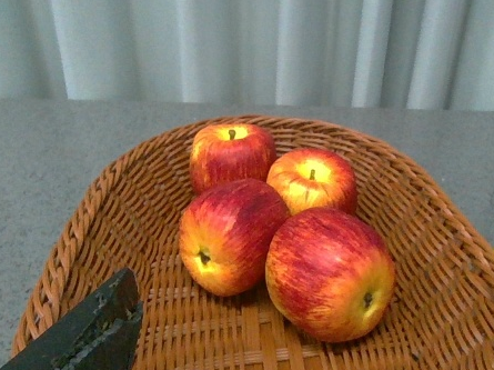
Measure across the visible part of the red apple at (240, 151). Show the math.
Real span ≈ 6.6 cm
Endpoints: (189, 162), (274, 145)
Apparent span = √((274 − 189)² + (162 − 145)²) = 87 px
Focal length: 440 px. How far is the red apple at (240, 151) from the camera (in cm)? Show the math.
Depth = focal length × real span / apparent span = 440 × 6.6 / 87 = 33.4 cm
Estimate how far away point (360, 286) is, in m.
0.228
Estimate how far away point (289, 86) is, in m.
0.636
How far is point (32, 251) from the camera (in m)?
0.339
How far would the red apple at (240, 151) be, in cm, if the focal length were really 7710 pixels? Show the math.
Depth = focal length × real span / apparent span = 7710 × 6.6 / 87 = 584.9 cm
